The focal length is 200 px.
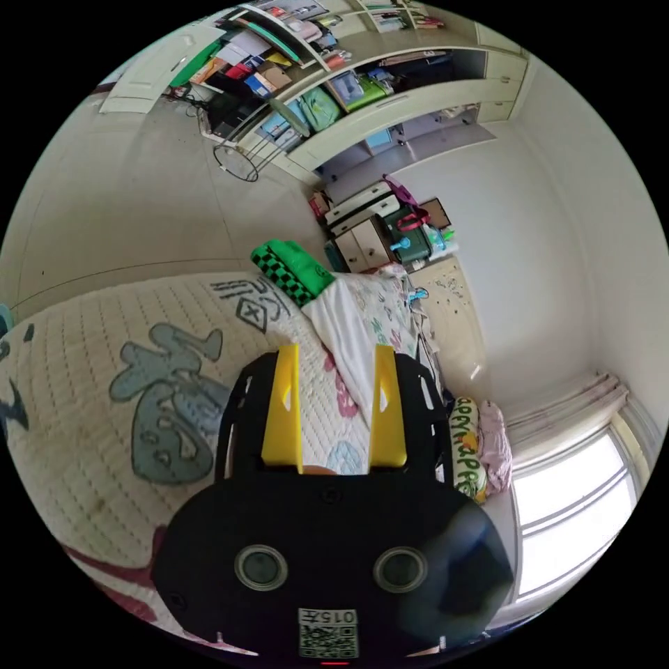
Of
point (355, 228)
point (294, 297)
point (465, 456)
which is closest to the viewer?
point (294, 297)

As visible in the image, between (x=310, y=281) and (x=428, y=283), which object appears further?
(x=428, y=283)

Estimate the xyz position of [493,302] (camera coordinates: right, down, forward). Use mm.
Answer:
(2355, -579, 2359)

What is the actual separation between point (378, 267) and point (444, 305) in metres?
1.262

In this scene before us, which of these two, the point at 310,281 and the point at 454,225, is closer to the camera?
the point at 310,281

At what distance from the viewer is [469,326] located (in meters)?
2.548

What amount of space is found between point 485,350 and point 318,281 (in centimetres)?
320.4

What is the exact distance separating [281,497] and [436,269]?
121.52 inches

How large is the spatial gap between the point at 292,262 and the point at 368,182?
3079 millimetres

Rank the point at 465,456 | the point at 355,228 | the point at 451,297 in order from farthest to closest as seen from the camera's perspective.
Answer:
1. the point at 451,297
2. the point at 355,228
3. the point at 465,456

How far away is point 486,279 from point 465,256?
472 mm

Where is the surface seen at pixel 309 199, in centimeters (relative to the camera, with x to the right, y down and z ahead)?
(-37.1, -200.7, 235.1)

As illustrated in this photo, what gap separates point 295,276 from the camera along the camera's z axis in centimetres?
36.7

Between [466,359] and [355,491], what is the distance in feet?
10.825

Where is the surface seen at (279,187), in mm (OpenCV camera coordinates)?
(-642, -1763, 1784)

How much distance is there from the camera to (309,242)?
196.7 cm

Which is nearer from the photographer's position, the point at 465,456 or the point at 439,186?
the point at 465,456

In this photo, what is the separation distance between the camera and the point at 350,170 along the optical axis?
2429mm

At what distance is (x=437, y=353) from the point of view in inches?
107.54

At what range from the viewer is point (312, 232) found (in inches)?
83.23

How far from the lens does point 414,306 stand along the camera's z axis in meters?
2.285

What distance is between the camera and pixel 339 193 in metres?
2.542

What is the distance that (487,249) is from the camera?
219.1 centimetres
